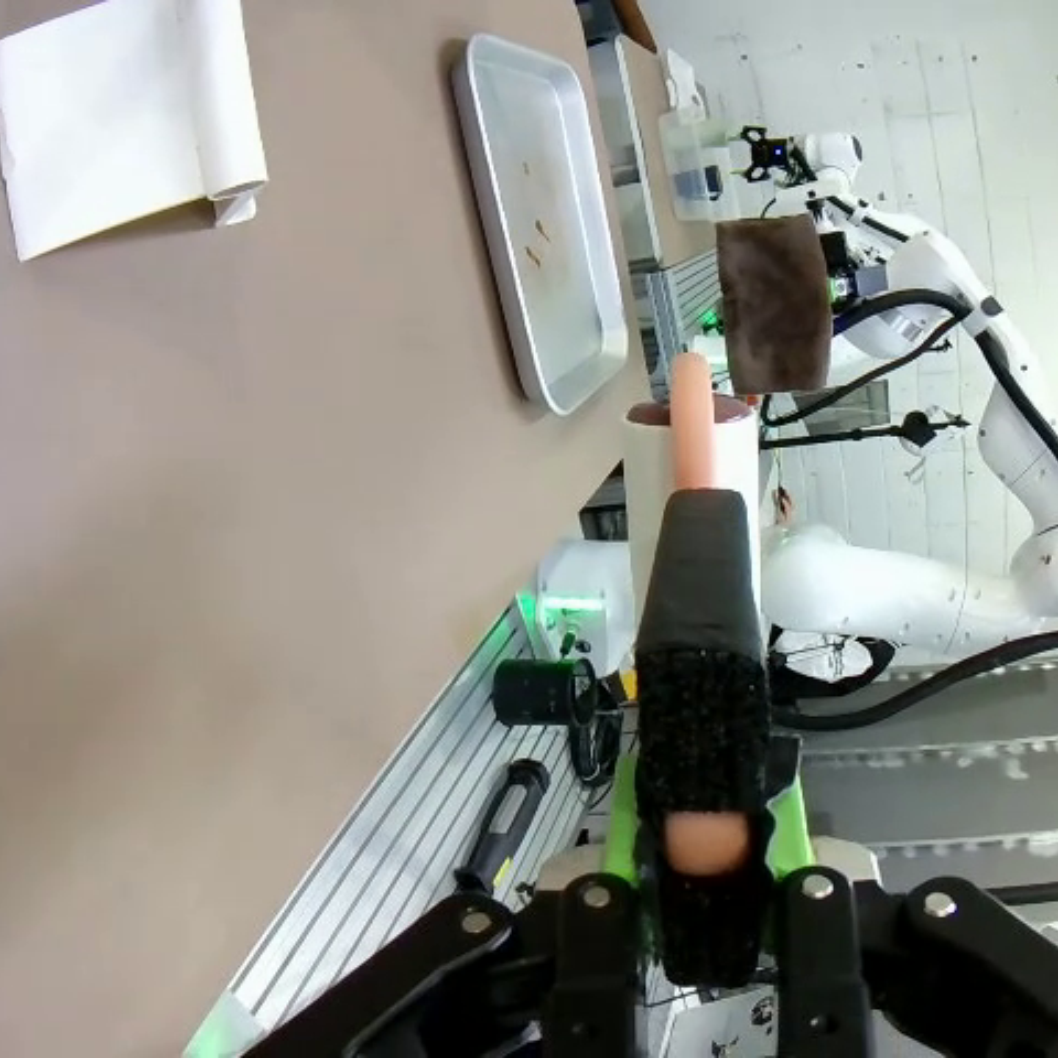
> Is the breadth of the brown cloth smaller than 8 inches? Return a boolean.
True
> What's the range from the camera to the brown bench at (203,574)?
13.5 inches, roughly.
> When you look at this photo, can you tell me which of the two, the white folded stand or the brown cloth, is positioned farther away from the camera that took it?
The brown cloth is the farther one.
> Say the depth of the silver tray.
Roughly 31.6 inches.
